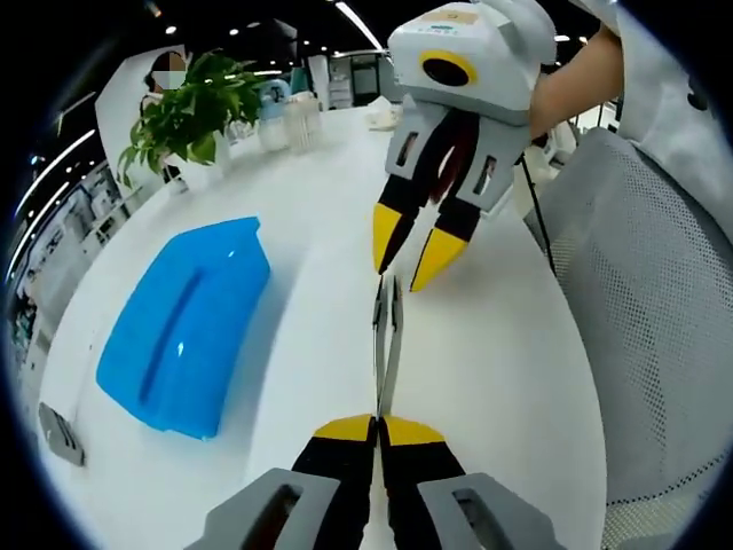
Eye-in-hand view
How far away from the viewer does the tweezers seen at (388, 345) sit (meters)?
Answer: That's 0.149 meters.
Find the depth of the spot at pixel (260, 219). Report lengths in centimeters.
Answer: It's roughly 26.6 centimeters from the lens.
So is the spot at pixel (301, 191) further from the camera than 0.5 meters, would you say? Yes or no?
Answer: No
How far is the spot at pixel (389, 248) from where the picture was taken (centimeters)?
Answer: 16.2 centimeters, roughly.
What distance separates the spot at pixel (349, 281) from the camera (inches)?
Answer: The spot at pixel (349, 281) sits about 7.3 inches away.
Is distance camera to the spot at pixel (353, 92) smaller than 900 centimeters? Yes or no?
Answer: Yes
